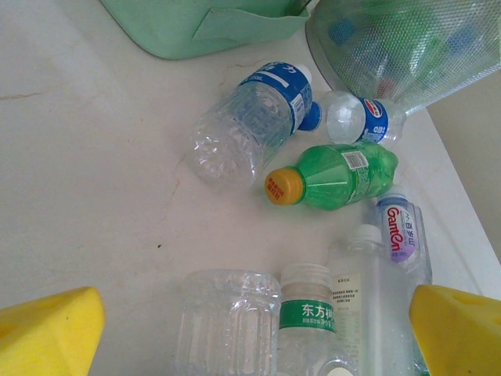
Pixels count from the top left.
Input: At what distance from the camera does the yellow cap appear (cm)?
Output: It's roughly 24.1 centimeters from the lens.
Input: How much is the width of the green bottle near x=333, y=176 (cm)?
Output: Looks like 5.8 centimeters.
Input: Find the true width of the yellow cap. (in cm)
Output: Something like 3.1 centimeters.
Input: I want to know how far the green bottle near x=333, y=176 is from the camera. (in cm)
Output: 25.9 centimeters, roughly.
